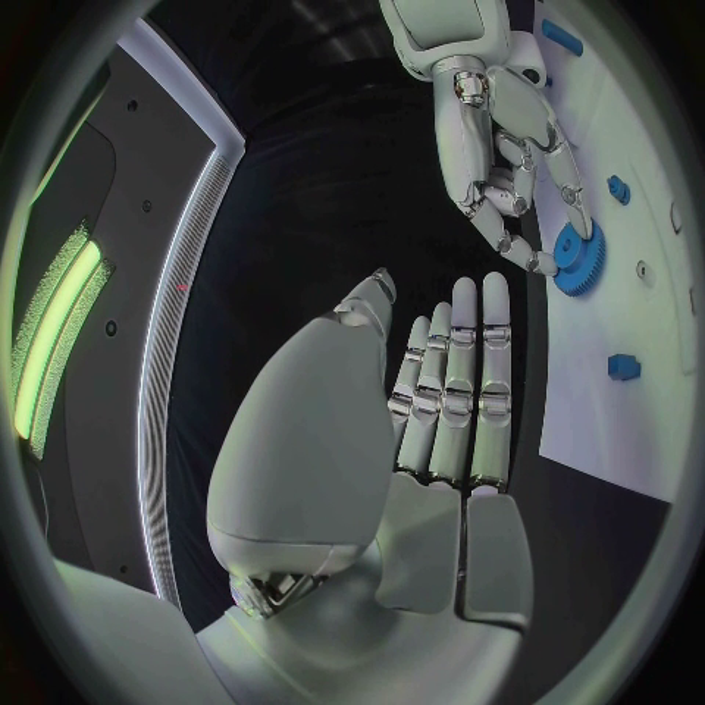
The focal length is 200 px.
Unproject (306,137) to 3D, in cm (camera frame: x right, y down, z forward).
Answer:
(-25.6, -89.8, 78.9)

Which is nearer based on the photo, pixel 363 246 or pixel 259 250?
pixel 363 246

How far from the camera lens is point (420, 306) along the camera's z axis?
0.523 m

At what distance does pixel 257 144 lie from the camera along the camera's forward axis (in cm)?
92.7

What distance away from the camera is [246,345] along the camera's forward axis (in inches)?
27.27

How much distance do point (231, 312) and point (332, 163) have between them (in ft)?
2.171

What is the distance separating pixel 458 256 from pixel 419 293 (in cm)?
15.0

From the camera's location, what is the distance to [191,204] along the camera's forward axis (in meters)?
0.811

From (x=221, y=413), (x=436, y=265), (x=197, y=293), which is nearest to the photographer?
(x=436, y=265)

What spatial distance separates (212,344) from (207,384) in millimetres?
143

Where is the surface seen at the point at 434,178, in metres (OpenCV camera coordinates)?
(0.271, -0.485, 0.562)

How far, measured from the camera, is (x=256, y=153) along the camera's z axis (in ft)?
2.981

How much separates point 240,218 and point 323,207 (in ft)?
1.655

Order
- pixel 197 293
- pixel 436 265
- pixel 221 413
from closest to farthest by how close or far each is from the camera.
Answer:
pixel 436 265
pixel 221 413
pixel 197 293

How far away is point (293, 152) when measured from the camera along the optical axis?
79.6 centimetres

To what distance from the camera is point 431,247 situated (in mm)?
532

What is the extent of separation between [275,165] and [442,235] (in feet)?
2.930

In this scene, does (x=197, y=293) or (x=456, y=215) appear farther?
(x=197, y=293)

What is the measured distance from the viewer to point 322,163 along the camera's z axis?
28.34 inches

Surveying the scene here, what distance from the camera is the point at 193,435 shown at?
74.1cm

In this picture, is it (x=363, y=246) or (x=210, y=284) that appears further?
(x=210, y=284)

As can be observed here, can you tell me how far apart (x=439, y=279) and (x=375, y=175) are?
0.417 m

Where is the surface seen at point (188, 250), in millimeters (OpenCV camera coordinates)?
(-949, -471, 844)
